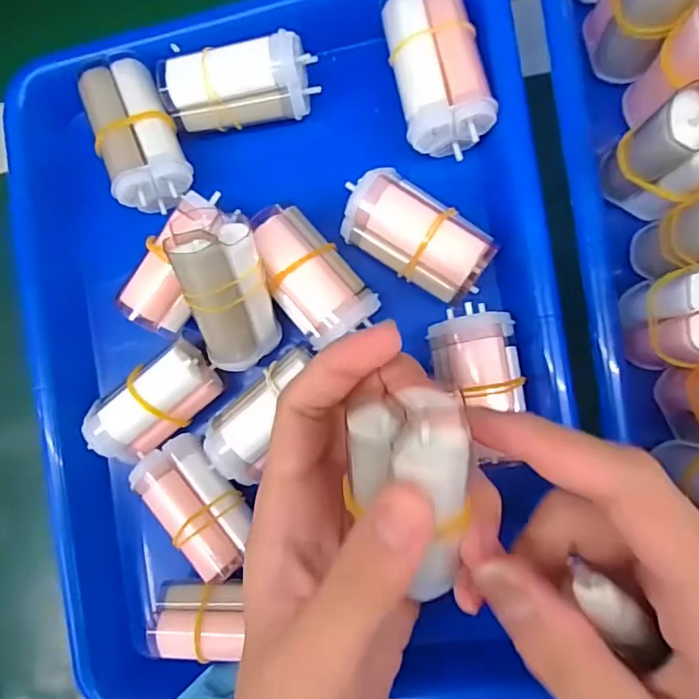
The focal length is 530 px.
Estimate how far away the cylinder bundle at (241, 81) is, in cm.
25.2
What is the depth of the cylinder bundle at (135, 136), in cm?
25.6
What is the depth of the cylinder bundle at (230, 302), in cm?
23.0
